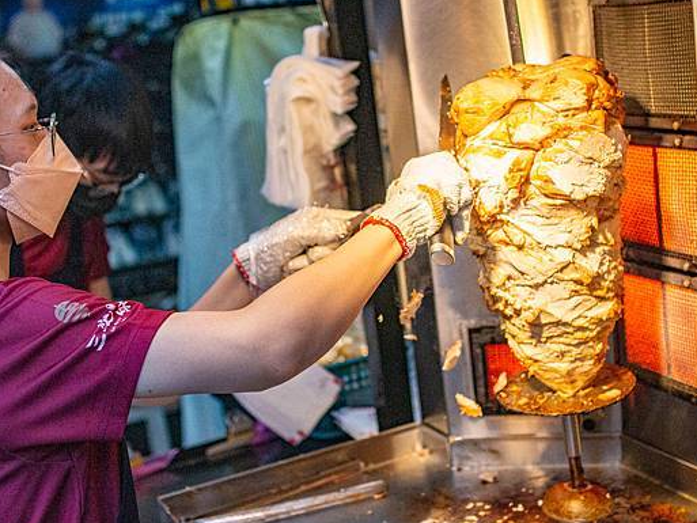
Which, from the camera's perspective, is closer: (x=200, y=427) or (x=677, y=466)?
(x=677, y=466)

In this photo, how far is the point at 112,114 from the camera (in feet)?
11.9

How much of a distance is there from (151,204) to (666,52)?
1871 mm

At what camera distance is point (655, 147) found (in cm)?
279

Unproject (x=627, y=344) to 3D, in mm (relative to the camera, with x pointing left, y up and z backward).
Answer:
(-785, -234, -3093)

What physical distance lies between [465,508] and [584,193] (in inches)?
42.7

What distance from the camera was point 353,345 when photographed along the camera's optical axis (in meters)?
4.03

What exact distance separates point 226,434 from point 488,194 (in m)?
1.89

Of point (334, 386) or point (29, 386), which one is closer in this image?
point (29, 386)

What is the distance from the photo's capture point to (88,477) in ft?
7.21

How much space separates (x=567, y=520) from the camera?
2727mm

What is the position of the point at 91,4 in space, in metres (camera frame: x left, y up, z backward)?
(0.85, 0.85, -3.64)

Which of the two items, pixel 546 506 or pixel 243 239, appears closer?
pixel 546 506

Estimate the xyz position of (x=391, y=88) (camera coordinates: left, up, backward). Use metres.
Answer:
(-0.14, 0.54, -3.43)

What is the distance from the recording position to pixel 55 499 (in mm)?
2129

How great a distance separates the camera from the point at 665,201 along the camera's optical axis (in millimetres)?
2807

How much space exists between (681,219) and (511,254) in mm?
534

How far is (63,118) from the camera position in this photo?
138 inches

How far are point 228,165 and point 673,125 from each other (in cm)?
169

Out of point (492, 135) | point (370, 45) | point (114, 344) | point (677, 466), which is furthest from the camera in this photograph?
point (370, 45)

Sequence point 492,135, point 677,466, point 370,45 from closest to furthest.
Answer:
point 492,135
point 677,466
point 370,45

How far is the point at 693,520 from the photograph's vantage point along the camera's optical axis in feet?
9.27

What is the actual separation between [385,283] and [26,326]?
1.79 metres
